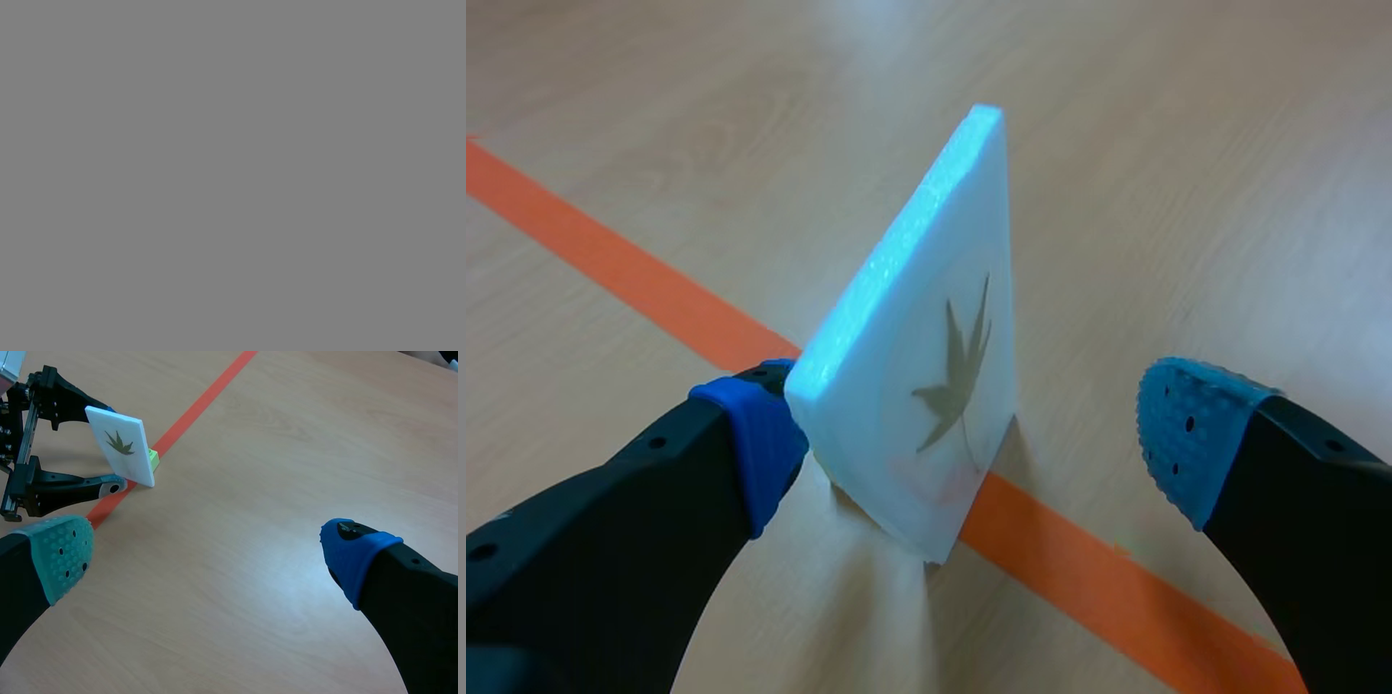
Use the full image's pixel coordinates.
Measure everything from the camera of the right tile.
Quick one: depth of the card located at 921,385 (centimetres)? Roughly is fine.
9 centimetres.

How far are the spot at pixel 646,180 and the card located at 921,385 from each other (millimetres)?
198 millimetres.

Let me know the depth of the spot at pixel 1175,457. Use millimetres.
111 millimetres.

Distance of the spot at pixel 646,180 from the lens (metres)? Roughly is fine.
0.23 metres.

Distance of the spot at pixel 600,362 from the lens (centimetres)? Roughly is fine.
18 centimetres.

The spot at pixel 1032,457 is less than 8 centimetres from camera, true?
No.

